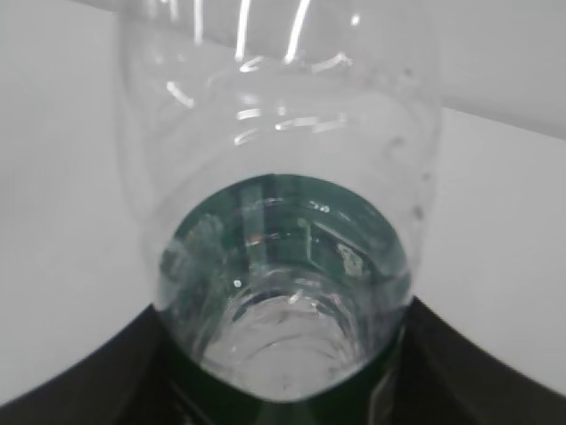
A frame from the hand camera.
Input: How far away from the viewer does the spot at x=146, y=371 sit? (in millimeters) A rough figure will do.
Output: About 75 millimeters from the camera.
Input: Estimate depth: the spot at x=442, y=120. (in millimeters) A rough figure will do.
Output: Maybe 395 millimeters.
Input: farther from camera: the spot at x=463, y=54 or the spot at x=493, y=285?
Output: Looks like the spot at x=463, y=54.
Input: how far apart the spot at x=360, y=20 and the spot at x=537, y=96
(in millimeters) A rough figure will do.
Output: 163 millimeters
